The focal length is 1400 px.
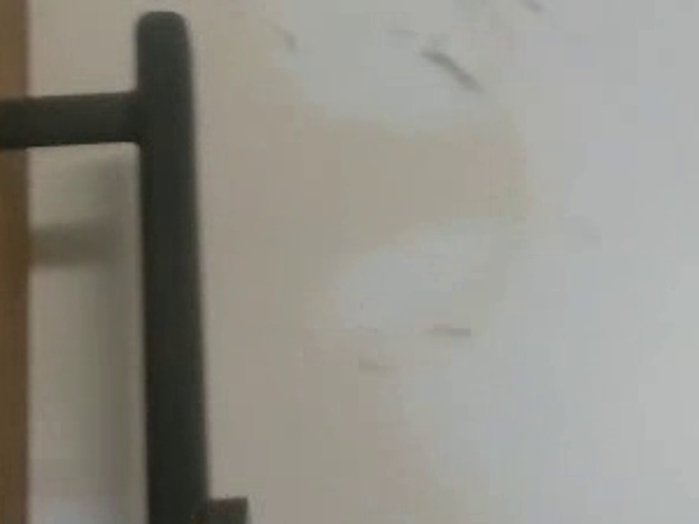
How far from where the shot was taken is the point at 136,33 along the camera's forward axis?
1.237 ft

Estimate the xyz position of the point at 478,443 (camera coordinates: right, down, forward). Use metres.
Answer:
(0.037, 0.052, 0.405)

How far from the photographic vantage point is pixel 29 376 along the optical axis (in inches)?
16.26

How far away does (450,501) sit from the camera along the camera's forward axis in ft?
1.312

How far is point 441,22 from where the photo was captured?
452 millimetres

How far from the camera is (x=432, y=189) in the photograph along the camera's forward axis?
0.432 m

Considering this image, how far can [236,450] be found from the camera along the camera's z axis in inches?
15.97

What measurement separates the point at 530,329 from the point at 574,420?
0.097 ft

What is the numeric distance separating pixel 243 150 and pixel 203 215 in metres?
0.025

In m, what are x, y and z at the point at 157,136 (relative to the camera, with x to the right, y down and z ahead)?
(-0.050, -0.033, 0.364)

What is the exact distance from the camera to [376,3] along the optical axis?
1.492 ft

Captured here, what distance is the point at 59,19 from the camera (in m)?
0.455

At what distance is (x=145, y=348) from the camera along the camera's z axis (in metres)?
0.349

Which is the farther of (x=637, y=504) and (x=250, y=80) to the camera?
(x=250, y=80)

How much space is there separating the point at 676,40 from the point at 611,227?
0.067 meters

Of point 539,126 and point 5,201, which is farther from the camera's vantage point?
point 539,126

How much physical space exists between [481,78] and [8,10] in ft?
0.481

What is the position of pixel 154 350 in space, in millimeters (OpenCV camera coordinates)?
(-48, 22, 346)

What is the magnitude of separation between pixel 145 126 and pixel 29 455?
0.107 meters

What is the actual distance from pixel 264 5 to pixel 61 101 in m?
0.103
